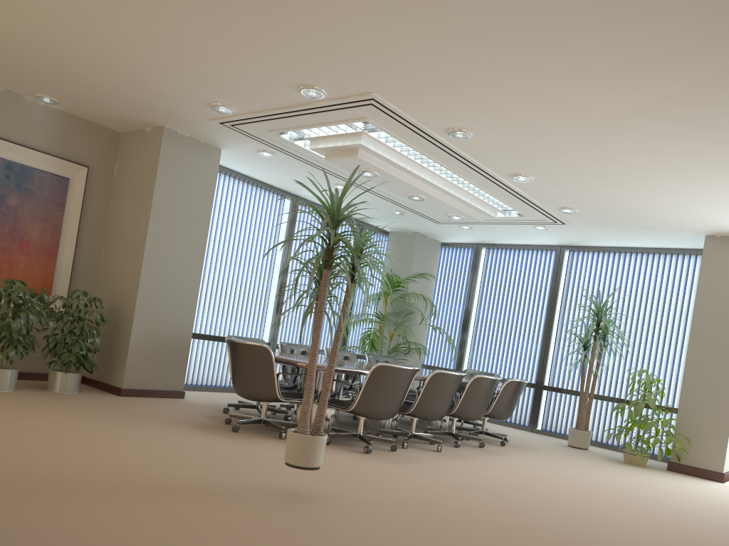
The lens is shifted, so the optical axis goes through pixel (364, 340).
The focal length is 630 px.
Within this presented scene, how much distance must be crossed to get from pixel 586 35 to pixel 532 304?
6.96 metres

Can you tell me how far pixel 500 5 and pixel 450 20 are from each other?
355 millimetres

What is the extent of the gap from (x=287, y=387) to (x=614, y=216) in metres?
4.53

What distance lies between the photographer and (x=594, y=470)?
6.95m

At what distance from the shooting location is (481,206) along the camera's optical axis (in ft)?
26.6

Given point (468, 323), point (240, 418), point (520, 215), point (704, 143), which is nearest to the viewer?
point (704, 143)

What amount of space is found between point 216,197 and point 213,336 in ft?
6.24

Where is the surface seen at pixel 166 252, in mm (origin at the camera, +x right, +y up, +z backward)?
(-2259, 992, -7152)

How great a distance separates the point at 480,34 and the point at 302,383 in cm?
382

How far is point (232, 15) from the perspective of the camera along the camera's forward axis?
422 centimetres

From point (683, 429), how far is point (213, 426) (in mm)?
5832

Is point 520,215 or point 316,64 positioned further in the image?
point 520,215

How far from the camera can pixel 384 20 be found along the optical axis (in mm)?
3968

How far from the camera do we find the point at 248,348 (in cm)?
572

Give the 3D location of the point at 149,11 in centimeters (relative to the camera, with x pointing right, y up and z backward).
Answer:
(-148, 227, -433)

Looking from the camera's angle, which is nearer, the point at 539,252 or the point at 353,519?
the point at 353,519

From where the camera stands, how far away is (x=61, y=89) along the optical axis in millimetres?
6276

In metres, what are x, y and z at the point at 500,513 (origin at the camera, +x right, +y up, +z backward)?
(0.93, -1.19, -4.29)

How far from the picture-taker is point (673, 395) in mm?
8969

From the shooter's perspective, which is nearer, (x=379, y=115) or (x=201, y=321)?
(x=379, y=115)

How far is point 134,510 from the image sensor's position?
3.14 meters

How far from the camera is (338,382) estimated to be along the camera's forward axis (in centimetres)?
659

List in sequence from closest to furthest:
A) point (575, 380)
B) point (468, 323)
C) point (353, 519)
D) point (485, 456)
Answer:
point (353, 519), point (485, 456), point (575, 380), point (468, 323)
